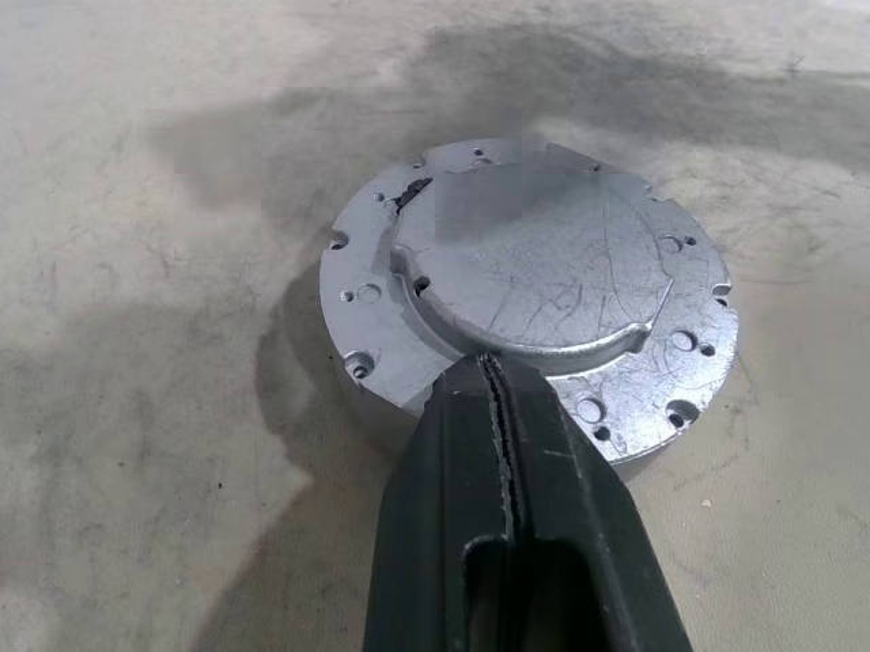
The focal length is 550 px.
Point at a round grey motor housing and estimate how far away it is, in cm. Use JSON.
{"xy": [536, 254], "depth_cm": 11.4}
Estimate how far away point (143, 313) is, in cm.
15.0
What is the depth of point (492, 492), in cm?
6.2
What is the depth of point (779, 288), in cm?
16.8
